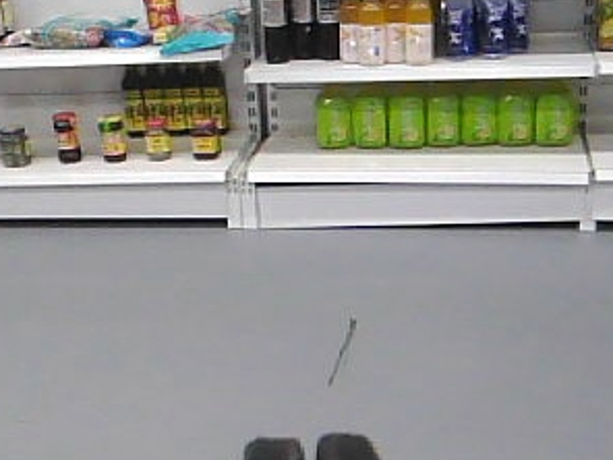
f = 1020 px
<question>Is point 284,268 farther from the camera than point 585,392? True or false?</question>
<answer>true</answer>
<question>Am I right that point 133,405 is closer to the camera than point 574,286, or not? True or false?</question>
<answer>true</answer>
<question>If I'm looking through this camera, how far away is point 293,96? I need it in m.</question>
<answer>The distance from the camera to point 293,96 is 3.0 meters.</answer>
